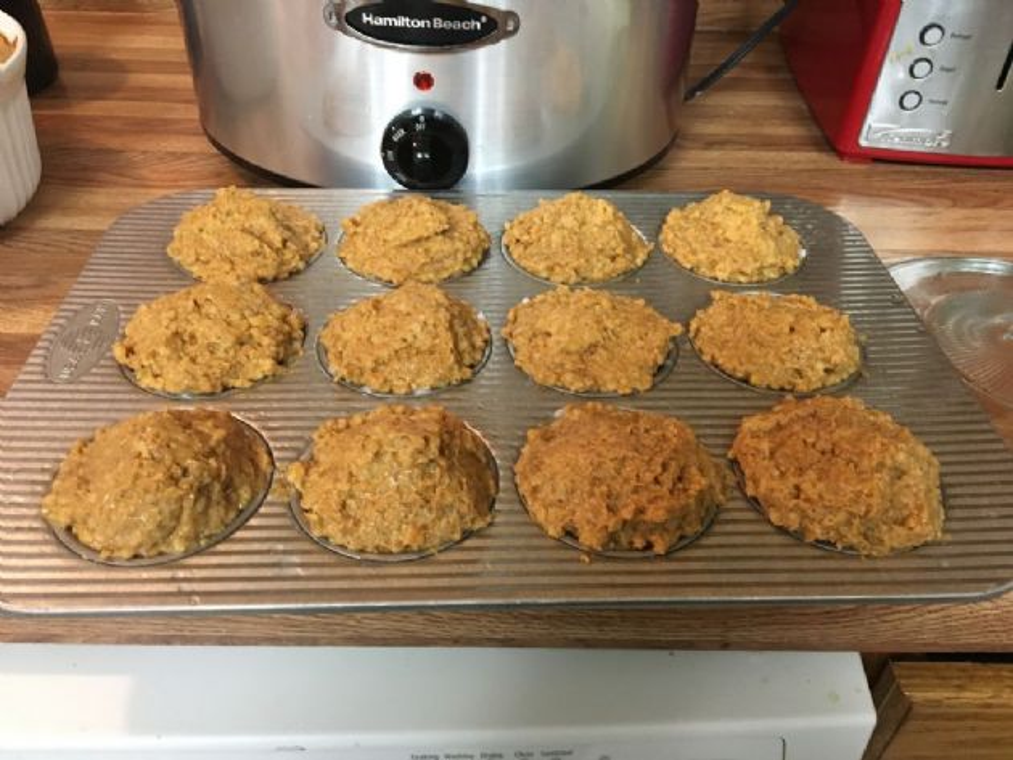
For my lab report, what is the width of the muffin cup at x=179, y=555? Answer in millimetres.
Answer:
Close to 68 mm.
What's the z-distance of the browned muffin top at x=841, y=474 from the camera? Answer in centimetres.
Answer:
The browned muffin top at x=841, y=474 sits about 46.9 cm away.
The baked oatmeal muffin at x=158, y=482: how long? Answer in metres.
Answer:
Approximately 0.080 m.
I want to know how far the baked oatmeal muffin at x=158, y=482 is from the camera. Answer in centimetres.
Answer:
About 45.4 cm.
